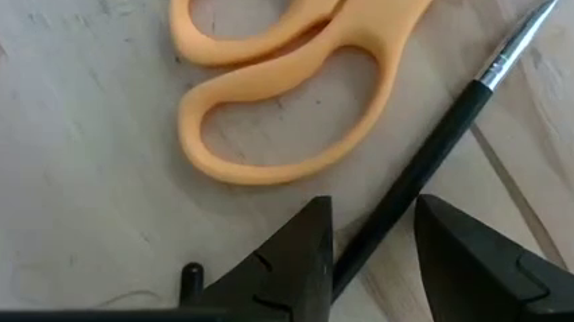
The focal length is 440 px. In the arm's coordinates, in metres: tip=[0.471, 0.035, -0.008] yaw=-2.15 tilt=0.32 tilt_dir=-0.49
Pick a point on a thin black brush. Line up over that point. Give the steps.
Thin black brush: at (453, 127)
Spot straight below the gripper: (385, 223)
Offset right in the picture: about 0.017 m
Offset up in the picture: about 0.024 m
Picture right, in the arm's axes = (cos(yaw), sin(yaw)) = (cos(-2.15), sin(-2.15)) = (-0.547, -0.837)
Picture up, in the arm's axes = (-sin(yaw), cos(yaw)) = (0.837, -0.547)
Move = offset right * picture right + offset up * picture up = 0.017 * (-0.547, -0.837) + 0.024 * (0.837, -0.547) = (0.011, -0.027) m
Goal = tip + move = (0.471, 0.035) + (0.011, -0.027) = (0.482, 0.008) m
Distance to move = sqrt(0.011^2 + (-0.027)^2) = 0.029 m
Lined up before the move (within 0.02 m)? 0.029 >= 0.02, so no
